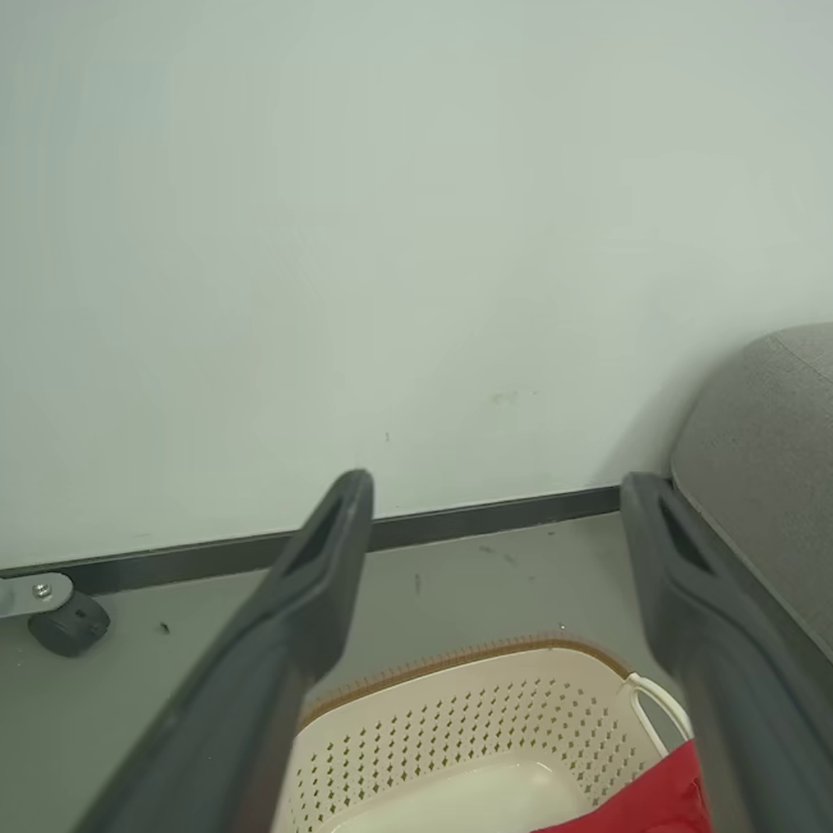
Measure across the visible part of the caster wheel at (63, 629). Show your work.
True size ≈ 6.5 cm
Edge pixels: (43, 645), (97, 604)
Size in the image = √((97 − 43)² + (645 − 604)²) = 68 px
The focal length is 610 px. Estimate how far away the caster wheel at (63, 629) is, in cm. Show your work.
Distance = focal length × true size / size in the image = 610 × 6.5 / 68 = 58.3 cm
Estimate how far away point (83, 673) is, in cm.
56.7
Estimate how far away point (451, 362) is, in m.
0.64
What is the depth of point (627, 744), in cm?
51.3
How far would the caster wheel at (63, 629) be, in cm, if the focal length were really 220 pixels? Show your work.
Distance = focal length × true size / size in the image = 220 × 6.5 / 68 = 21.0 cm
